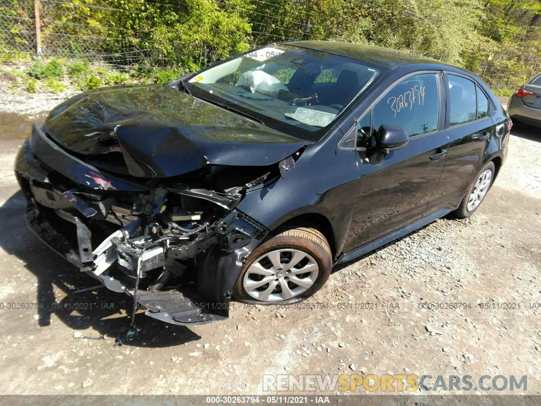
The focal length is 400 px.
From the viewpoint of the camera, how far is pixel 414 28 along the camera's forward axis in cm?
1110

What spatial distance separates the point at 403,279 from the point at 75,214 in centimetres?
278

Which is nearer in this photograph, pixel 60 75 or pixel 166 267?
pixel 166 267

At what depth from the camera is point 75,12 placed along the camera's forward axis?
7.20 m

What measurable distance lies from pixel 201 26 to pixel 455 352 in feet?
22.7

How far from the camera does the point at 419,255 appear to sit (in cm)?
407

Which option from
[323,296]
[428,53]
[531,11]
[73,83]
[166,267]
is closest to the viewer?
[166,267]

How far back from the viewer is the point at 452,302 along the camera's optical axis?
3486 millimetres

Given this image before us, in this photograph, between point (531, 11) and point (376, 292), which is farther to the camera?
point (531, 11)

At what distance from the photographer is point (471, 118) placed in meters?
4.14

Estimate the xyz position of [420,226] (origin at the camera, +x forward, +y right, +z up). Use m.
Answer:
(3.99, 1.49, -0.24)

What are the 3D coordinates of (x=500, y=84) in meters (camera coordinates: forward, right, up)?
(16.55, 9.50, 4.91)

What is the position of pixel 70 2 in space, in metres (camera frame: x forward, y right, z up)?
(7.11, -3.56, 3.55)

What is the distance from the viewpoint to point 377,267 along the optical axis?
3.75 metres

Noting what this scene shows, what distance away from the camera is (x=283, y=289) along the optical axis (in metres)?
2.96

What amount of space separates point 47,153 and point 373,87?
7.89 feet

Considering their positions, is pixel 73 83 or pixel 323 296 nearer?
pixel 323 296

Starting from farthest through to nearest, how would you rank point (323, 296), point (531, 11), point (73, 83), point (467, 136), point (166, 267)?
point (531, 11) → point (73, 83) → point (467, 136) → point (323, 296) → point (166, 267)

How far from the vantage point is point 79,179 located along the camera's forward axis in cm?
248

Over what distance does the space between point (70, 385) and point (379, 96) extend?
111 inches

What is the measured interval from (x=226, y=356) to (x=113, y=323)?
0.79 meters

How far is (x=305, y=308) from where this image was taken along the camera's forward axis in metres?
3.11

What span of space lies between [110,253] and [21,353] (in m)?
0.80
